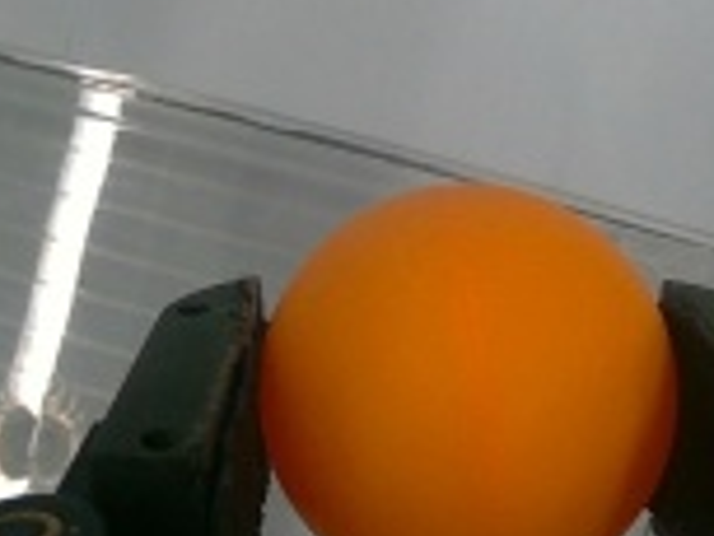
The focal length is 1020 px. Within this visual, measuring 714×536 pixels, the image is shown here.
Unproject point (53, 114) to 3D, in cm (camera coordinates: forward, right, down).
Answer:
(23.8, -7.0, -3.6)

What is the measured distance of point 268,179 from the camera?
23.2 cm

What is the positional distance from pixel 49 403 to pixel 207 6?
0.100 meters

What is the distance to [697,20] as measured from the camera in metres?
0.221

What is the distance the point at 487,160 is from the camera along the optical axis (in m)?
0.228

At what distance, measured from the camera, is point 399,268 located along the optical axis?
0.084 metres

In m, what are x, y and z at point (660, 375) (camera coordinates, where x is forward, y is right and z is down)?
(0.086, 0.026, 0.009)

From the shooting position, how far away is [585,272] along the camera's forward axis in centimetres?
8.5

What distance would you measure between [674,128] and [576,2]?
0.035 meters

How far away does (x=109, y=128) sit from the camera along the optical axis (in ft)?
0.775

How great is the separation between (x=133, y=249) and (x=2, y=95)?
0.156 feet

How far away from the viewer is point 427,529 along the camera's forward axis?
79mm

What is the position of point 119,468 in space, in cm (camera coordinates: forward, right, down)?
(6.9, -1.6, 1.4)

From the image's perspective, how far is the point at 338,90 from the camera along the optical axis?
231mm

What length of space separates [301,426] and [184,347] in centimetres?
1.2

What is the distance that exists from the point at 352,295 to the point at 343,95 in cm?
15.2

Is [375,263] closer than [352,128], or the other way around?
[375,263]

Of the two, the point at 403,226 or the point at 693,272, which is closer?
the point at 403,226

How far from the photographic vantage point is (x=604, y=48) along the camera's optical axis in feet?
0.735

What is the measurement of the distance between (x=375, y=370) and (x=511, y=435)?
0.012m
